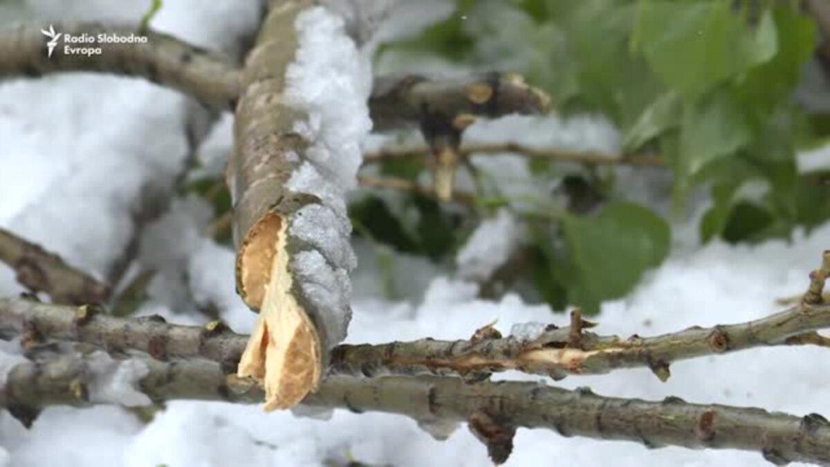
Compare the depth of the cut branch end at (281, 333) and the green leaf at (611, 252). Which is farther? the green leaf
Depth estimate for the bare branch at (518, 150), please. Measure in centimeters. roughly 130 cm
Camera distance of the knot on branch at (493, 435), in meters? roughly 0.90 m
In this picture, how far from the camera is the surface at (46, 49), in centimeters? roughly 117 cm
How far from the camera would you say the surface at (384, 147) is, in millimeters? roughly 1332 mm
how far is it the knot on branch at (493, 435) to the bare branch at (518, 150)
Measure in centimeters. roughly 43 cm
